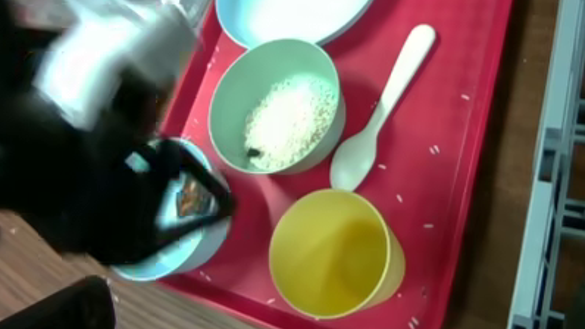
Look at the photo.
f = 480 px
**Question:** How far would I have to move to get from the surface at (390,125) to the surface at (222,6) in a straight line (meters)?
**Answer:** 0.224

**Question:** If I'm looking through this camera, how far away is the surface at (222,6) (meters)?
**Answer:** 0.485

**Question:** Looking at this photo, is the surface at (40,309) or the surface at (371,132) farther from where the picture was taken?
**Answer:** surface at (371,132)

